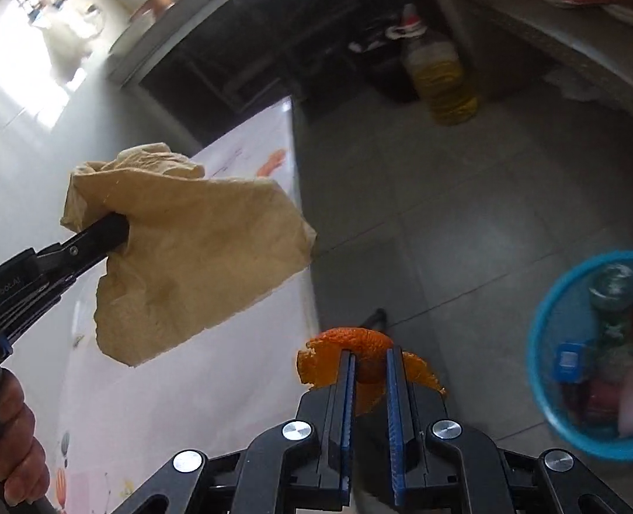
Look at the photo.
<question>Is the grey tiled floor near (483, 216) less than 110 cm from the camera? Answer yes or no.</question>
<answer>Yes</answer>
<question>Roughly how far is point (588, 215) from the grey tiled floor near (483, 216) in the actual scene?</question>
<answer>Straight line: 25.0 cm.</answer>
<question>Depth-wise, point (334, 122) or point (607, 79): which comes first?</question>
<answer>Point (607, 79), it seems.</answer>
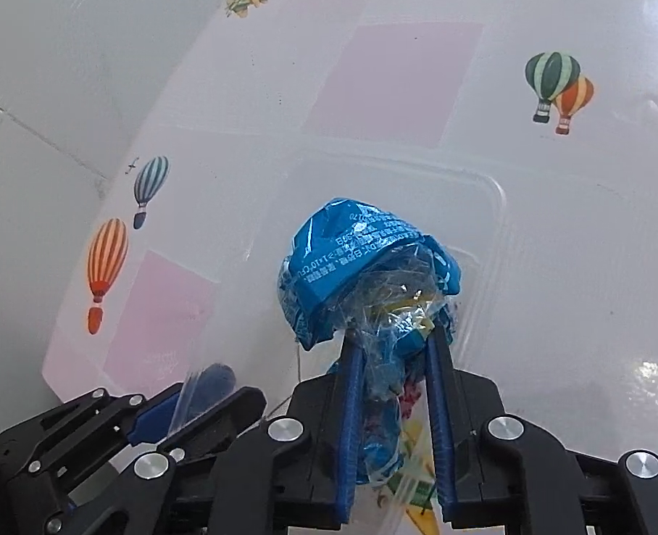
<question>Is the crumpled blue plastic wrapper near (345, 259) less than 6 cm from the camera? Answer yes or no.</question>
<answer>No</answer>
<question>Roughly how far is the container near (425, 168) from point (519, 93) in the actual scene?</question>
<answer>Straight line: 6.6 cm.</answer>
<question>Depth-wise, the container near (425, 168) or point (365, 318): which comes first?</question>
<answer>Point (365, 318), it seems.</answer>
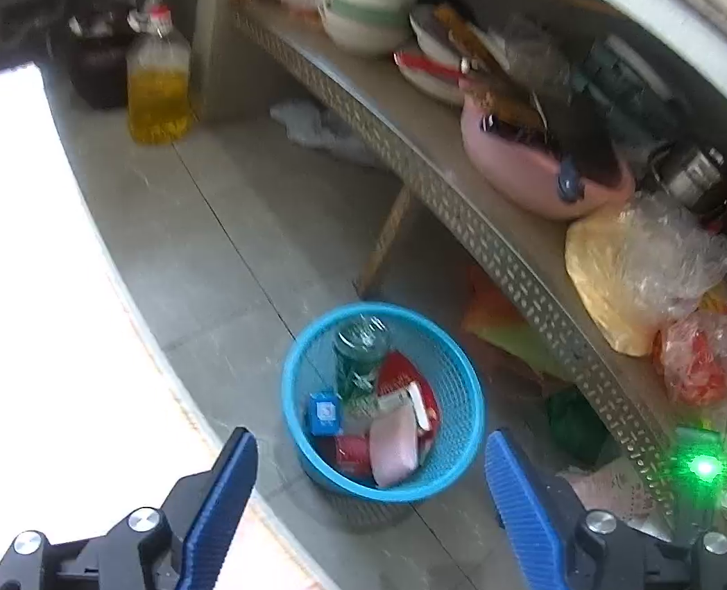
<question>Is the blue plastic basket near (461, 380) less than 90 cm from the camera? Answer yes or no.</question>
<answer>Yes</answer>
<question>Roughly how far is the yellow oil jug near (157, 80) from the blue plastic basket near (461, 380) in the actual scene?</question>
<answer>Straight line: 92.8 cm.</answer>
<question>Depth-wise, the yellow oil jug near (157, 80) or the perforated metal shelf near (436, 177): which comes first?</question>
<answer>The perforated metal shelf, it seems.</answer>
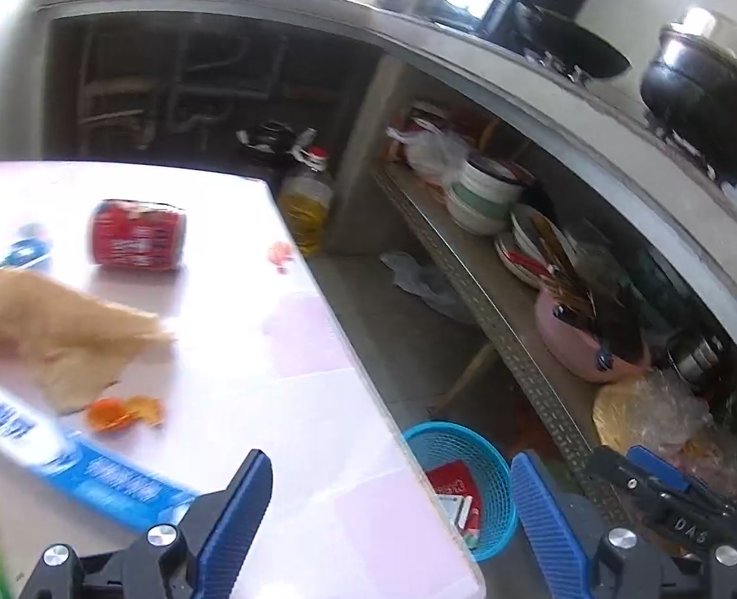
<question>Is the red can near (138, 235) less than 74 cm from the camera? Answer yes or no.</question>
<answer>Yes</answer>
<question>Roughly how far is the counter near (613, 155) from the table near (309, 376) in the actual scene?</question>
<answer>Straight line: 46.1 cm.</answer>
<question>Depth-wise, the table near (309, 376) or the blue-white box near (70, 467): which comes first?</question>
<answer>The blue-white box, it seems.</answer>
